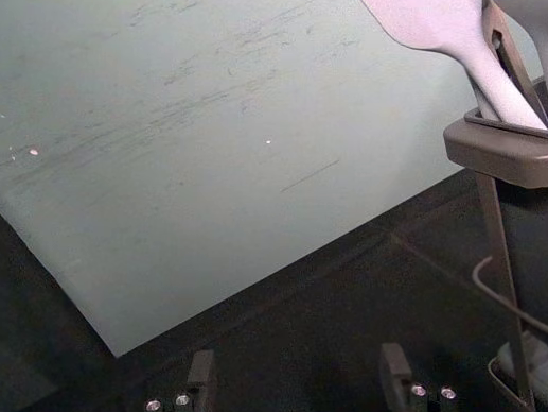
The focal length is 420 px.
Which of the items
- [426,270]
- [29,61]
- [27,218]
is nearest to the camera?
[426,270]

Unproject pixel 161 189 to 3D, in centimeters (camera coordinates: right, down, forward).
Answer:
(-17.8, -2.6, 66.4)

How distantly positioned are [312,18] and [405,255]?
44.0 cm

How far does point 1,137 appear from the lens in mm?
572

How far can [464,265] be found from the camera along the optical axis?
13.41 inches

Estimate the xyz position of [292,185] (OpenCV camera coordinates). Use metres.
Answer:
(0.032, -0.036, 0.733)

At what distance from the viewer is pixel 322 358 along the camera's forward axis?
0.32 metres

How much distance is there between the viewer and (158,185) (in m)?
0.66

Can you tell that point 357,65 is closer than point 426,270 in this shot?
No

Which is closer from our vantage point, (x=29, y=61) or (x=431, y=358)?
(x=431, y=358)

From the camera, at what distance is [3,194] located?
59.6 cm

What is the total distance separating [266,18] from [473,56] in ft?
1.72

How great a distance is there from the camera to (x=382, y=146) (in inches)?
30.08

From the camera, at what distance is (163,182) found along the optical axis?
661 mm

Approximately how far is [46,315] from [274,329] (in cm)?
41.0

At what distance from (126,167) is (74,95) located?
0.404ft

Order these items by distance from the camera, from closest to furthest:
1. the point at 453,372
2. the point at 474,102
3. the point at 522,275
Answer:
the point at 522,275 → the point at 453,372 → the point at 474,102

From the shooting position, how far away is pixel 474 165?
0.550ft

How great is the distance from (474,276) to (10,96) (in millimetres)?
598

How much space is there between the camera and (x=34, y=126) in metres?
0.58

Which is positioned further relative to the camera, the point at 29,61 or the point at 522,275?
the point at 29,61

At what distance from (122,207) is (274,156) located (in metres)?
0.26

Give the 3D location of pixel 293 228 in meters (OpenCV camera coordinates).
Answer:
(0.035, 0.041, 0.764)
